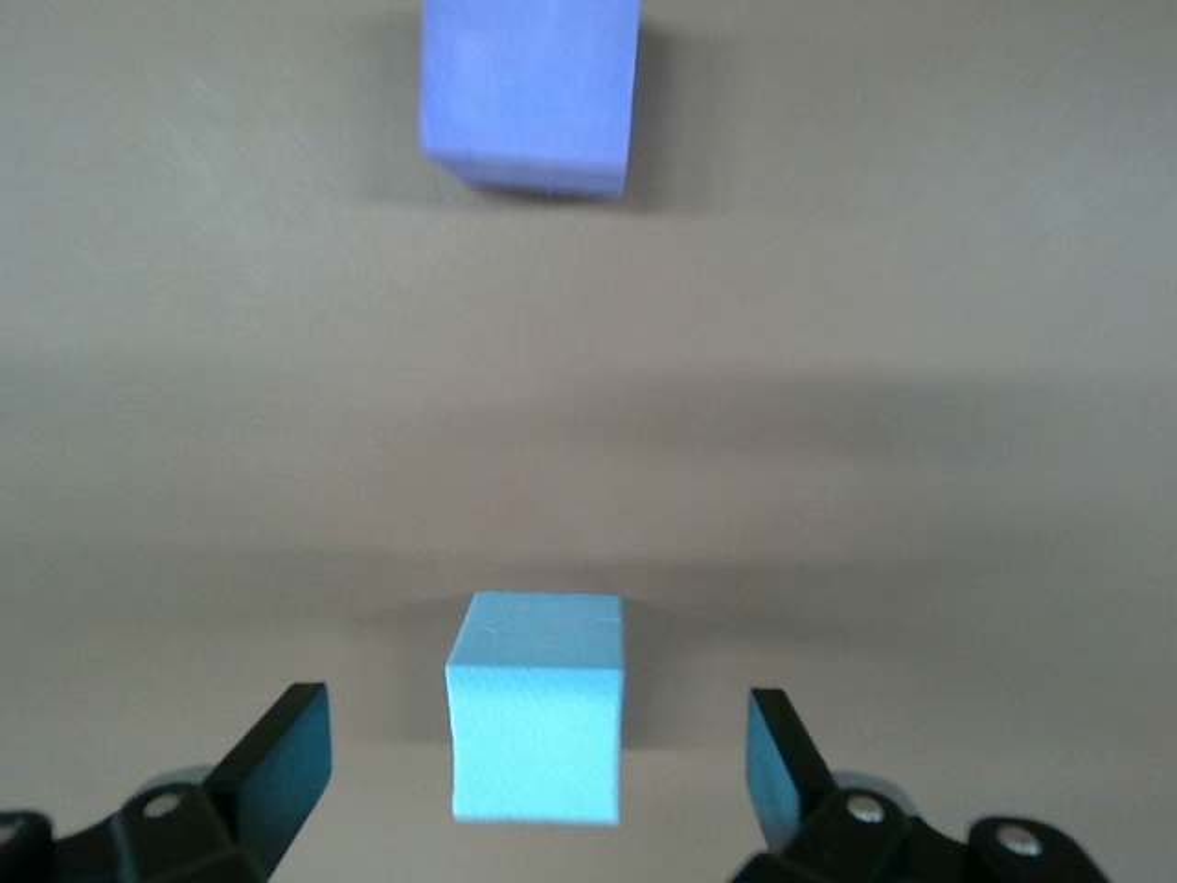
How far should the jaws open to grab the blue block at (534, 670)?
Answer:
5.6cm
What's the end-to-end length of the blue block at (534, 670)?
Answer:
8.3cm
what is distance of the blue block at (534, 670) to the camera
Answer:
23.7cm
